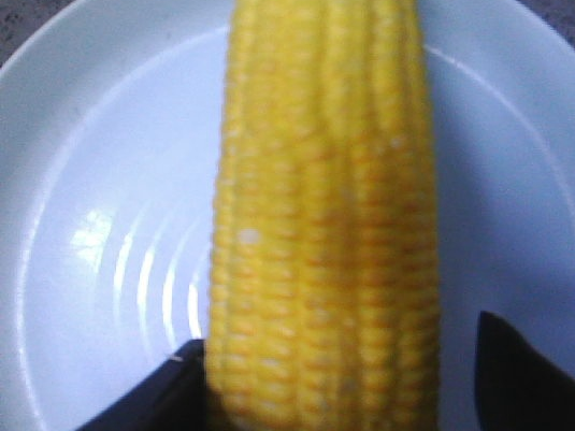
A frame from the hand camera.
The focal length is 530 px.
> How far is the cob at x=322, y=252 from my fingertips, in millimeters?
38 mm.
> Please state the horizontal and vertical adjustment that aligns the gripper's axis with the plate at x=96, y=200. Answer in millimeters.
Left 68 mm, up 28 mm.
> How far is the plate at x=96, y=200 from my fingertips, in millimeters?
83 mm.
